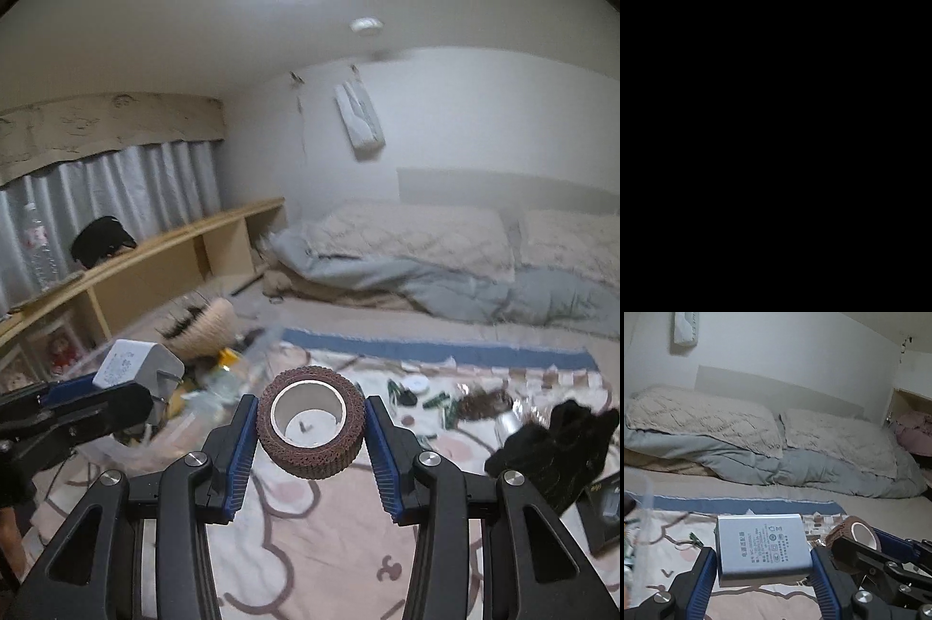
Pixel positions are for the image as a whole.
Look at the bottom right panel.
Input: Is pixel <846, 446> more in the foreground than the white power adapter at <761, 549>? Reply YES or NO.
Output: NO.
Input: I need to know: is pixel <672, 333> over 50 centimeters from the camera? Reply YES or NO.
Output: YES.
